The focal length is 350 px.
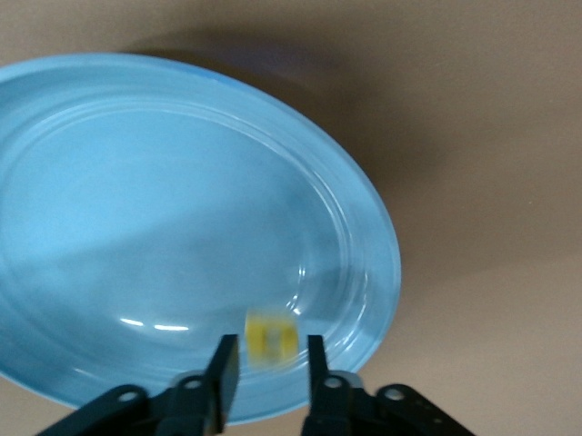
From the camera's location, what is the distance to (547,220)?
0.545 ft

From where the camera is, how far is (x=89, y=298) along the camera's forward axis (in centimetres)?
17.1

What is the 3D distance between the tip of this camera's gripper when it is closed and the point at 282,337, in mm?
10

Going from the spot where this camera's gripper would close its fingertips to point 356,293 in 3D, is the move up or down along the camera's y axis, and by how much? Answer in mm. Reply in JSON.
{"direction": "up", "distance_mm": 29}

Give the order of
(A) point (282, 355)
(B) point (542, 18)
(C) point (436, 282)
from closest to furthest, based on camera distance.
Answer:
(B) point (542, 18) < (A) point (282, 355) < (C) point (436, 282)

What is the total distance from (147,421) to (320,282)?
0.300ft

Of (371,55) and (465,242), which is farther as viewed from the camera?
(465,242)

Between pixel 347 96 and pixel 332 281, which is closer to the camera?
pixel 347 96

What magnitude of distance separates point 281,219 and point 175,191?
0.045m

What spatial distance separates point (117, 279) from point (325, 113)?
12.3cm

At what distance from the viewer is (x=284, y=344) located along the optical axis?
0.162m

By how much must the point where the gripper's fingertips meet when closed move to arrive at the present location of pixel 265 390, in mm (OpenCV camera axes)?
(-5, 32, 33)

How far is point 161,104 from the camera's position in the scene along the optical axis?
0.119m

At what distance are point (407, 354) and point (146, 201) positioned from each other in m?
0.174

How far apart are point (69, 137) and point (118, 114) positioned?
0.023m

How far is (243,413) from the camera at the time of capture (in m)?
0.199

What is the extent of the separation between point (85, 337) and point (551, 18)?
24.4 centimetres

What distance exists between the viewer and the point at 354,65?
126mm

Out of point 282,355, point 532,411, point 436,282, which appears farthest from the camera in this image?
point 532,411

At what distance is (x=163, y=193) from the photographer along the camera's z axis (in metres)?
0.144

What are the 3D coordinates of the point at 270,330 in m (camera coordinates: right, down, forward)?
(-0.011, 0.051, 0.165)

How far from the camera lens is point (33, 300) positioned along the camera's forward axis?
0.166 metres

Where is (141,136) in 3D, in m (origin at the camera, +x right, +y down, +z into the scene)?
(-0.057, -0.032, 0.130)

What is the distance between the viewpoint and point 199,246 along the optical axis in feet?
0.524

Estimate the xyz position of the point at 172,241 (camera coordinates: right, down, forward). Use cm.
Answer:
(-5.4, 0.9, 15.8)

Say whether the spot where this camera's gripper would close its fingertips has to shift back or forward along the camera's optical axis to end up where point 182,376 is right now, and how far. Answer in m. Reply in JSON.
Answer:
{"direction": "back", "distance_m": 0.041}

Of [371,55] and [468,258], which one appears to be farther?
[468,258]
